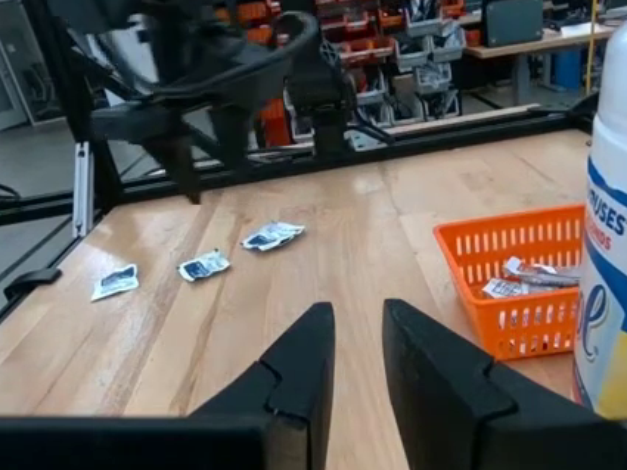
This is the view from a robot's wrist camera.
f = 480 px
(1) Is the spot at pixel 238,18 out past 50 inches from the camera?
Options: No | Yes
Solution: Yes
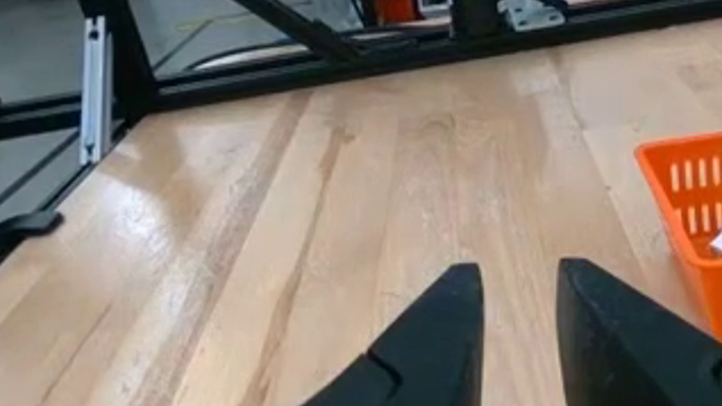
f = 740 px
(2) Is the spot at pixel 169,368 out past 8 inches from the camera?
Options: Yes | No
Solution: Yes
